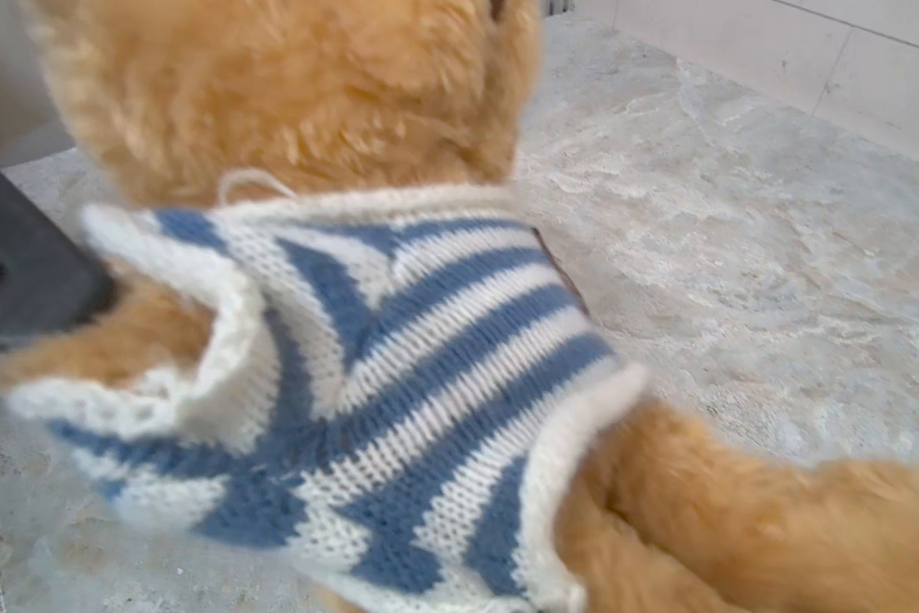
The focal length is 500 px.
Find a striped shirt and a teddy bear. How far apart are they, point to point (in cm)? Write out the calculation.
Striped shirt: at (395, 401), depth: about 8.8 cm
Teddy bear: at (345, 388), depth: about 8.6 cm
Difference across the image: about 0.8 cm
Depth difference = 8.8 - 8.6 = 0.2 cm
Straight-line distance = sqrt(difference across the image^2 + depth difference^2) = sqrt(0.8^2 + 0.2^2) = 0.8 cm
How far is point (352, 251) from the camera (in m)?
0.10
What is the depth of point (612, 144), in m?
0.47
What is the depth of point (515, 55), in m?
0.12
